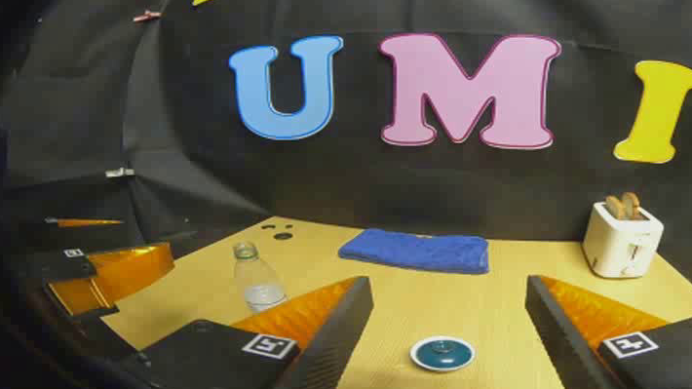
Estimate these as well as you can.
(1) For this image, determine the depth of the spot at pixel (214,27). Tell me briefly.
Solution: The camera is 78.5 centimeters from the spot at pixel (214,27).
(2) I'm wondering how far the spot at pixel (214,27) is from the spot at pixel (501,199). Tell me briefly.
Solution: It comes to 96.5 centimeters.
(3) How far from the spot at pixel (443,170) is the spot at pixel (343,140)? Tell me briefly.
Solution: That's roughly 24.7 centimeters.
